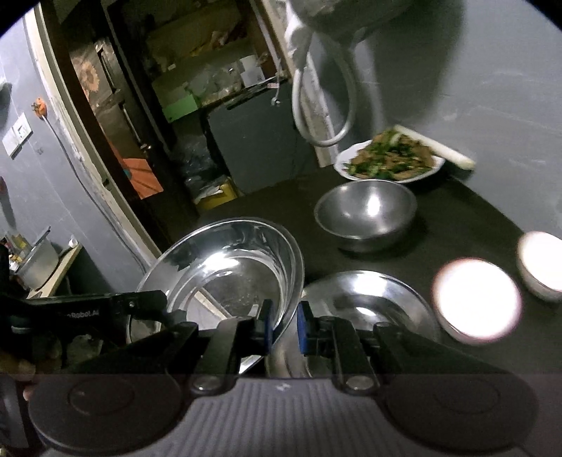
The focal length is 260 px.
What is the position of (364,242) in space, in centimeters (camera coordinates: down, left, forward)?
(-0.1, -8.8, 28.1)

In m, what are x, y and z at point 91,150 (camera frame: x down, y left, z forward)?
(-0.311, 0.653, 0.650)

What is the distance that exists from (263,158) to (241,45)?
1.172 m

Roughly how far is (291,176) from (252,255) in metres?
1.032

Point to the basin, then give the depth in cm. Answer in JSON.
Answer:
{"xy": [232, 267], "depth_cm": 22.1}

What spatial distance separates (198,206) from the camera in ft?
5.619

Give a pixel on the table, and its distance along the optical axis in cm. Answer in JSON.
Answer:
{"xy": [474, 211], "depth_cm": 30.6}

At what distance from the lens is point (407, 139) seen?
382 mm

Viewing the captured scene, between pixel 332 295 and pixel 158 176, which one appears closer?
pixel 332 295

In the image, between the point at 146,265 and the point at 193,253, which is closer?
the point at 193,253

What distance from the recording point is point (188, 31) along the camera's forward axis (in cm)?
133.3

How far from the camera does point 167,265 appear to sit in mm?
219

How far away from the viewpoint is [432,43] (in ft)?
0.859

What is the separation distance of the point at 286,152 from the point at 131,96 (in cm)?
100.5

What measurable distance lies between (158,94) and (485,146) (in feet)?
6.816

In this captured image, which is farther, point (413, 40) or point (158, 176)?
point (158, 176)

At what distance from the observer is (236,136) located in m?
1.049

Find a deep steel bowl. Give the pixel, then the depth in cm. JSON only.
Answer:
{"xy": [365, 211], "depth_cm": 34.9}

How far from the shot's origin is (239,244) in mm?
225

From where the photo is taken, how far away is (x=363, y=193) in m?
0.352
